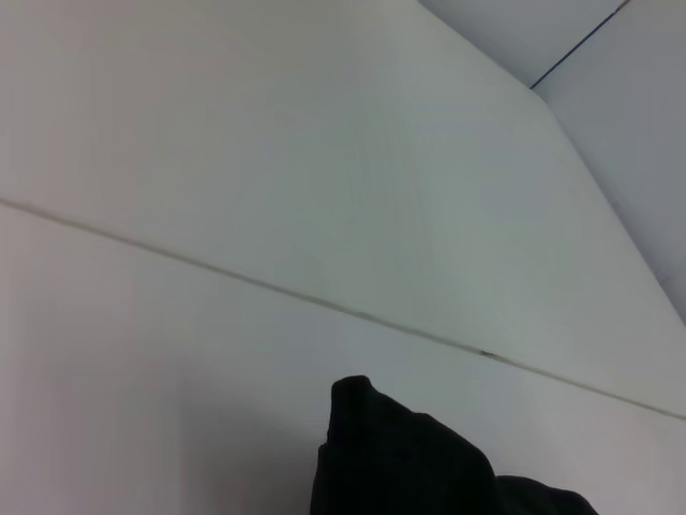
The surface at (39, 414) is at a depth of 8.1 inches.
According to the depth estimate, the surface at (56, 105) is 11.6 inches from the camera.
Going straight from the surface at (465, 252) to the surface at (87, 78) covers 11.4 inches.
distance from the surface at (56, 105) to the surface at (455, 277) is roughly 10.8 inches
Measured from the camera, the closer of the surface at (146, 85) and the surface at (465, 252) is the surface at (146, 85).
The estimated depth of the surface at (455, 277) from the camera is 17.9 inches.
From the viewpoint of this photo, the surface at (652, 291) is 30.3 inches away.
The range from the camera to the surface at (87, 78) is 12.5 inches.
